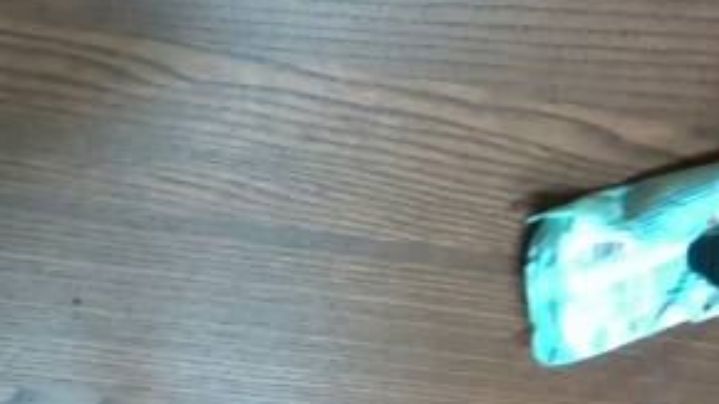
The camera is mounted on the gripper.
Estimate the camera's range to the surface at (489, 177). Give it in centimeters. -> 36.9 cm.
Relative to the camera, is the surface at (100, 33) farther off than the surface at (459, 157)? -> No.
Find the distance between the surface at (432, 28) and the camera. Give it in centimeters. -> 33.7 cm.
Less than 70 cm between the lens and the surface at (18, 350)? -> Yes.
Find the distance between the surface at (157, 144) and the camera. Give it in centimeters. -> 32.2 cm.
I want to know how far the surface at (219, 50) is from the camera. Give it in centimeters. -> 31.6 cm.
